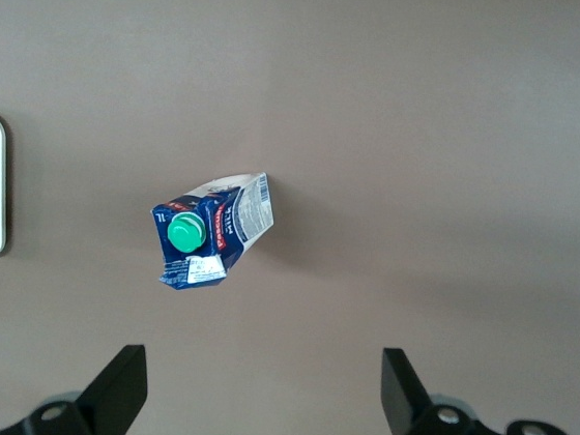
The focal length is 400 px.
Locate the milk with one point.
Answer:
x=210, y=231
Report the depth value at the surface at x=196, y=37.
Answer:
Around 497mm.
